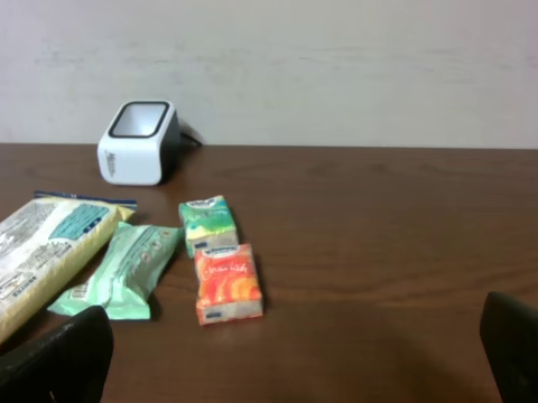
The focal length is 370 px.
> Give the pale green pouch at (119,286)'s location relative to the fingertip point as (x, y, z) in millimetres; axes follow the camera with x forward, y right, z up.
(196, -134, -35)
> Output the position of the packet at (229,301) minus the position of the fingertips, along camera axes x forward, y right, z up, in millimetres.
(192, -45, -46)
